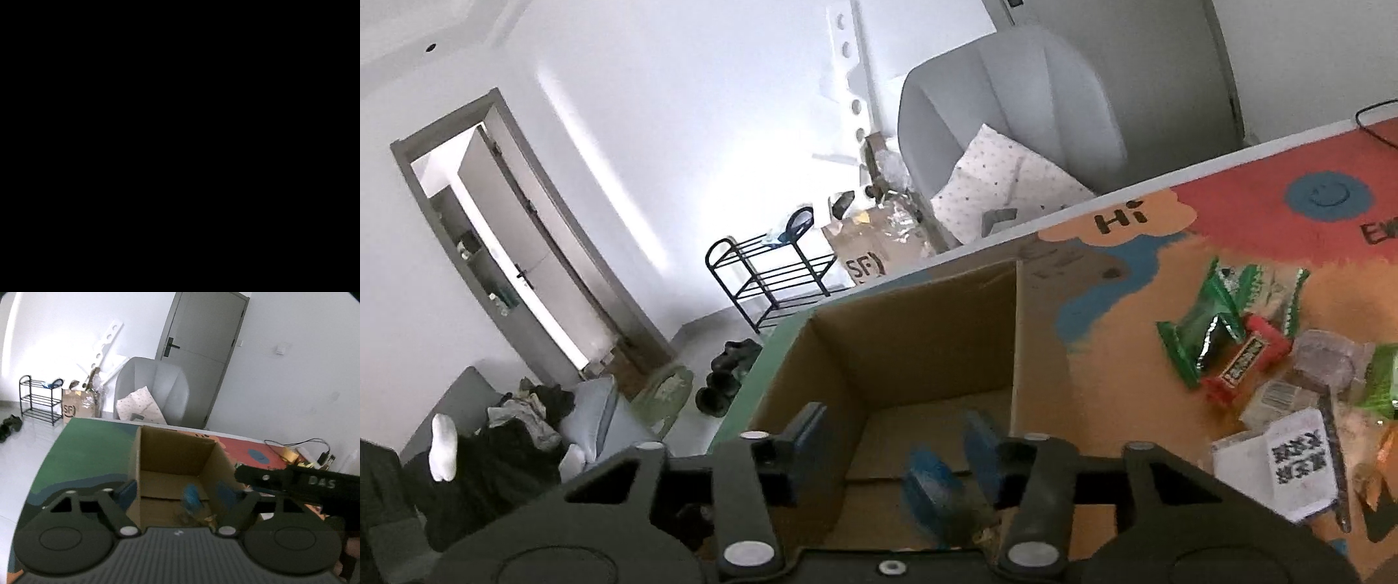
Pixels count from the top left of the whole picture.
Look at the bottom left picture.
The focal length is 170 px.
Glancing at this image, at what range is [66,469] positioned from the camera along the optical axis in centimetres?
27.2

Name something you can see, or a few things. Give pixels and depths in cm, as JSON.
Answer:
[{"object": "open cardboard box", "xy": [175, 458], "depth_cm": 33.0}, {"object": "grey armchair", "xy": [153, 390], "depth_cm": 106.1}, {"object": "shoe rack", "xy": [38, 400], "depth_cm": 150.3}]

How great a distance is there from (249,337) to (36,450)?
247.5 centimetres

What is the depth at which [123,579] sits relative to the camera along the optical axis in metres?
0.03

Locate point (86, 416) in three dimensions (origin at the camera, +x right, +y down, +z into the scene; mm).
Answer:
(-948, -268, 1543)

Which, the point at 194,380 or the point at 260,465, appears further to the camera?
the point at 194,380

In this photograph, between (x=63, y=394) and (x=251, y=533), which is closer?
(x=251, y=533)

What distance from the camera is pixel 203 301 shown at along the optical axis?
139.4 cm

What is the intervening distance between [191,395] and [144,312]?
1.19 m

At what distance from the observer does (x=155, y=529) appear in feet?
0.20

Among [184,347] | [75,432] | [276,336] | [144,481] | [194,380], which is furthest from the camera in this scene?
[194,380]

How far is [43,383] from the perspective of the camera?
1.25 m

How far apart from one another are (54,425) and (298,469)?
207.5 centimetres

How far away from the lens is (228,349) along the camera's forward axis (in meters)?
1.78

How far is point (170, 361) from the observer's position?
1.75 metres

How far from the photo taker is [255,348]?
1.39m

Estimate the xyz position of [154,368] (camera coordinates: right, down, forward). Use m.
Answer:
(-0.152, -0.492, 1.030)

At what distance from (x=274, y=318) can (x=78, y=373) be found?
2001mm
